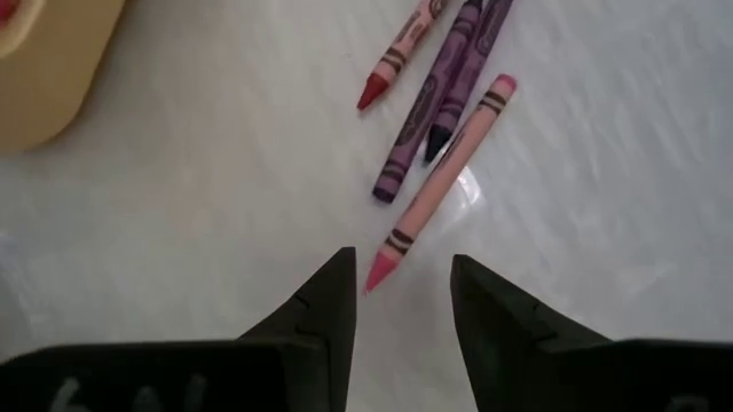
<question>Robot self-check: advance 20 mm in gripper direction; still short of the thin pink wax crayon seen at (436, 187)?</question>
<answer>yes</answer>
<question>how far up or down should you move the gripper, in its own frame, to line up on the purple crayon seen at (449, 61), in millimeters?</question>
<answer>Move 59 mm up.</answer>
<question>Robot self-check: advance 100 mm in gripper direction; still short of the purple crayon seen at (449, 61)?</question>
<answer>no</answer>
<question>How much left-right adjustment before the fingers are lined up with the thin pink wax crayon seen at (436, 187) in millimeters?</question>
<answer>It comes to 13 mm to the right.</answer>
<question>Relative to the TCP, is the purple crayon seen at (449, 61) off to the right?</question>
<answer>yes</answer>
